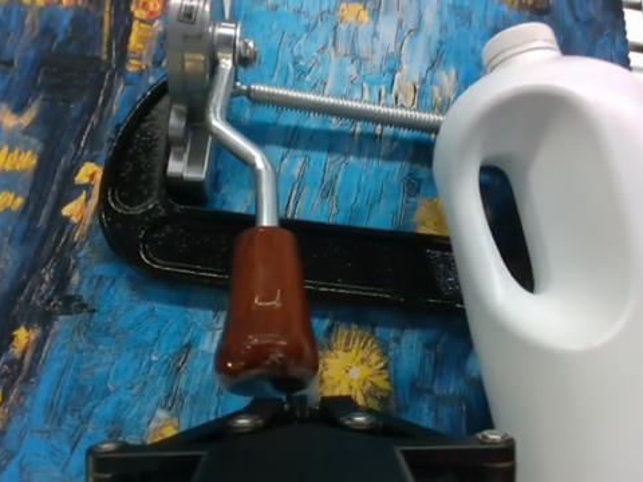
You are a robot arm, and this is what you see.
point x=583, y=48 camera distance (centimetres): 45.5
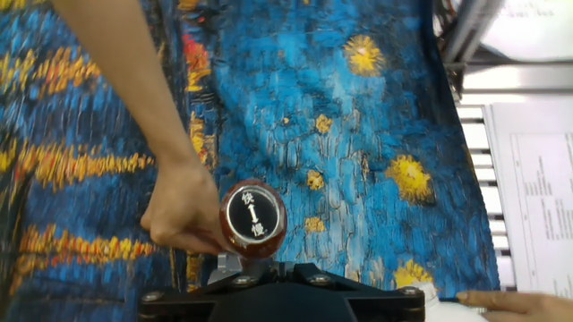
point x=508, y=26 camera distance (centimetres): 54.7
